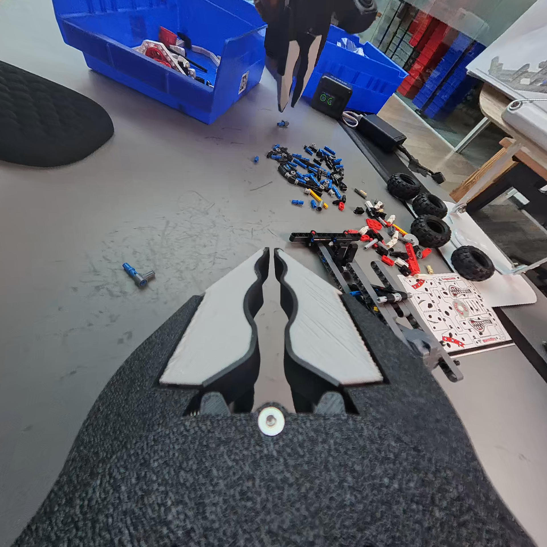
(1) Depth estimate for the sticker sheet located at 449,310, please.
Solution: 291 millimetres
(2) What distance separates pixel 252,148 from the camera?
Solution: 354 millimetres
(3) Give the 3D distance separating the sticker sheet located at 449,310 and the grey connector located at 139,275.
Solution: 351 millimetres
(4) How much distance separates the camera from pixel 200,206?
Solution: 256 millimetres
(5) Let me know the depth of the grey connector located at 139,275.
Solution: 186 millimetres
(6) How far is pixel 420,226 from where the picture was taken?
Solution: 341 millimetres
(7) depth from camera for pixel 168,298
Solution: 190 millimetres
